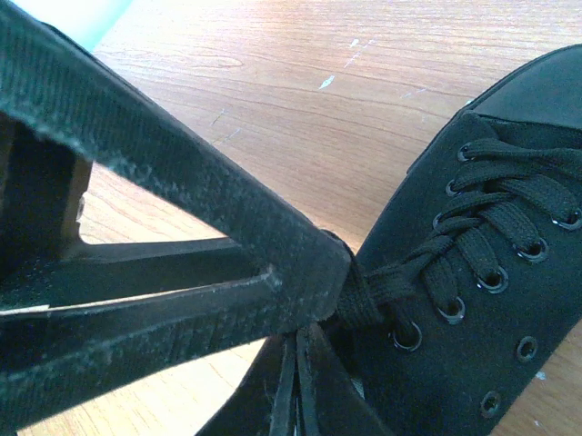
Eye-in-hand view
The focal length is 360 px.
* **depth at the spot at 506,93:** 15.1 cm
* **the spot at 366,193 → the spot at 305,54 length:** 14.7 cm
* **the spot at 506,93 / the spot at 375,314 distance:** 11.8 cm
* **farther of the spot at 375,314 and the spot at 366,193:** the spot at 366,193
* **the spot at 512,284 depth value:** 10.9 cm
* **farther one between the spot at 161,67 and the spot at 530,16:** the spot at 161,67
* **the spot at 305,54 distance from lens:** 28.5 cm
